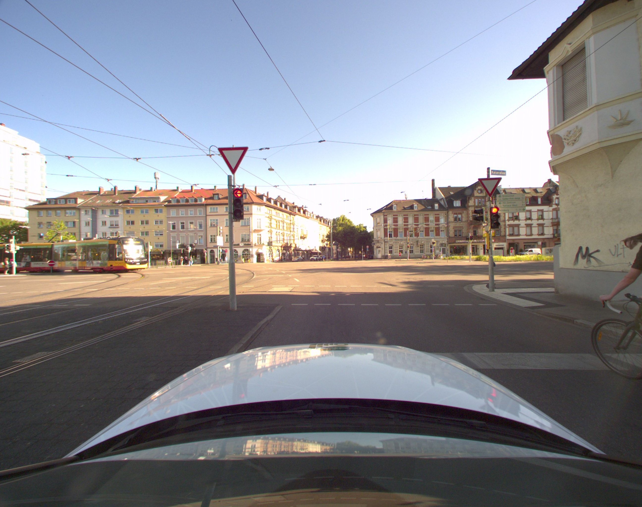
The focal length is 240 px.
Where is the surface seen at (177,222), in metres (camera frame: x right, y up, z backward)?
(-35.92, 7.00, -58.34)

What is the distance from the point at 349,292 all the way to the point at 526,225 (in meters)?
67.4

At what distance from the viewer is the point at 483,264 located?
23.9m

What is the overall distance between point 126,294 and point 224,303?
203 inches

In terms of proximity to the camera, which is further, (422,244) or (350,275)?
(422,244)

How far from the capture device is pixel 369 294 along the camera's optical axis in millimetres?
8685

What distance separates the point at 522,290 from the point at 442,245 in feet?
175

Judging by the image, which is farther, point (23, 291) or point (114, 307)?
point (23, 291)

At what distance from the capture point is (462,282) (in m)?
11.7

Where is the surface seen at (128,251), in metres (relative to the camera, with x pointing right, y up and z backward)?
(-19.52, 0.06, -23.87)

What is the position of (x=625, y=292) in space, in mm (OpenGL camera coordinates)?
(3542, -473, -2841)

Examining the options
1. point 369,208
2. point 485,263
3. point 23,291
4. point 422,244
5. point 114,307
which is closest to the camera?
point 114,307

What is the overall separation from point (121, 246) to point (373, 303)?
25776 millimetres

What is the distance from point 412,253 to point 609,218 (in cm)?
5315

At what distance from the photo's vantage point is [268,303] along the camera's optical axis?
708 centimetres

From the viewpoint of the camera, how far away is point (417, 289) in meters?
9.83

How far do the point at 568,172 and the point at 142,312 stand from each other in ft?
41.0

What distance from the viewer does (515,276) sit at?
45.4ft

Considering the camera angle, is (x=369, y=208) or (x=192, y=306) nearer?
(x=192, y=306)

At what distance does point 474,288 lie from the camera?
9698 mm

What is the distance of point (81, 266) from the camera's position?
80.0 ft

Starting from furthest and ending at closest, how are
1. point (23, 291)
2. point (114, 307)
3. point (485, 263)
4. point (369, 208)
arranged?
point (485, 263) > point (369, 208) > point (23, 291) > point (114, 307)

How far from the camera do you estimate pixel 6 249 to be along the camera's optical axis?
24.4 metres
